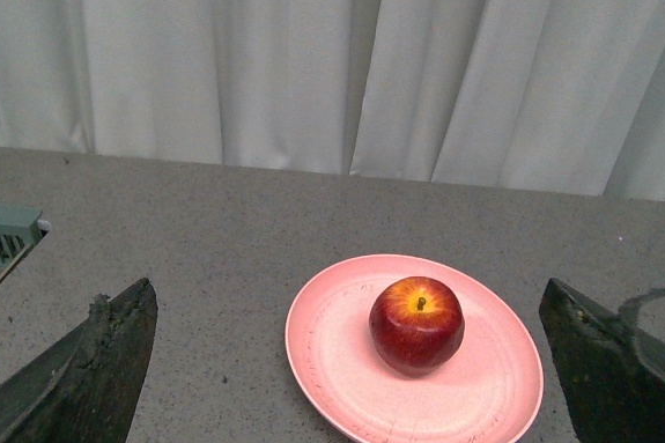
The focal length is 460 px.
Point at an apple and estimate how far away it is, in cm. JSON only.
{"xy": [416, 324], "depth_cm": 37.4}
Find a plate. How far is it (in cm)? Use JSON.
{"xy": [337, 354], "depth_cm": 42.6}
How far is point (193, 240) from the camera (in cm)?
57.0
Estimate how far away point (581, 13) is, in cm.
57.4
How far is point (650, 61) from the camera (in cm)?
60.1
